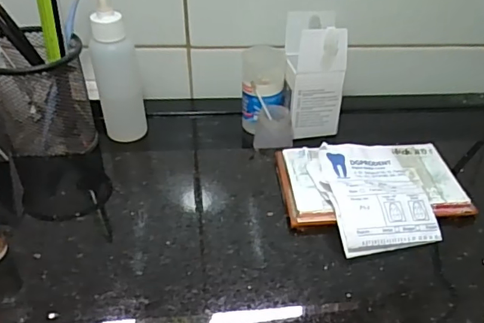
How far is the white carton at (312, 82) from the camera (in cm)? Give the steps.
Edges: (316, 11), (316, 137)
Physical size ≈ 12.8 cm
Size in pixels = 137 - 11 = 126 px
Focal length ≈ 480 px
Depth = focal length · physical size / size in pixels = 480 · 12.8 / 126 = 48.8 cm
